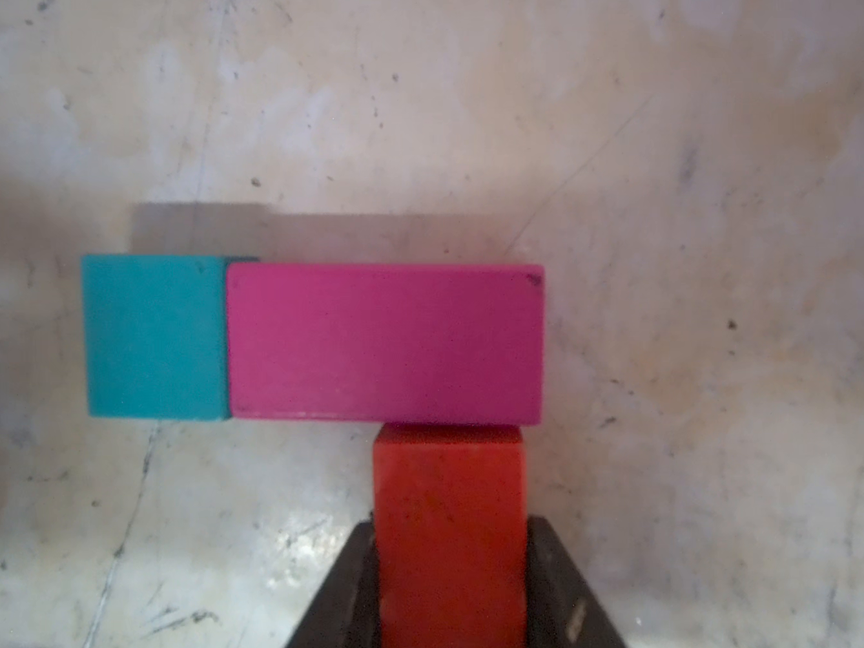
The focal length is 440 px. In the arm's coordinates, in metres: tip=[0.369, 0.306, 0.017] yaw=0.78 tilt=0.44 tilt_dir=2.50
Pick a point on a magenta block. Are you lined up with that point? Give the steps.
Magenta block: pixel (385, 343)
Spot straight below the gripper: (447, 558)
Gap right in the picture ≈ -0.011 m
Gap up in the picture ≈ 0.044 m
Picture right, in the arm's axes = (cos(yaw), sin(yaw)) = (cos(0.78), sin(0.78)) = (0.711, 0.703)
Picture up, in the arm's axes = (-sin(yaw), cos(yaw)) = (-0.703, 0.711)
Move = gap right · picture right + gap up · picture up = -0.011 · (0.711, 0.703) + 0.044 · (-0.703, 0.711) = (-0.039, 0.024) m
Goal = tip + move = (0.369, 0.306) + (-0.039, 0.024) = (0.330, 0.330) m
Length of the move = √((-0.039)² + 0.024²) = 0.046 m
Lined up (within 0.02 m)? 0.046 ≥ 0.02, so no
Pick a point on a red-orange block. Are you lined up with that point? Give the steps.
Red-orange block: pixel (450, 464)
Spot straight below the gripper: (447, 558)
Gap right in the picture ≈ 0.001 m
Gap up in the picture ≈ 0.023 m
Picture right, in the arm's axes = (cos(yaw), sin(yaw)) = (cos(0.78), sin(0.78)) = (0.711, 0.703)
Picture up, in the arm's axes = (-sin(yaw), cos(yaw)) = (-0.703, 0.711)
Move = gap right · picture right + gap up · picture up = 0.001 · (0.711, 0.703) + 0.023 · (-0.703, 0.711) = (-0.015, 0.017) m
Goal = tip + move = (0.369, 0.306) + (-0.015, 0.017) = (0.354, 0.323) m
Length of the move = √((-0.015)² + 0.017²) = 0.023 m
Lined up (within 0.02 m)? 0.023 ≥ 0.02, so no
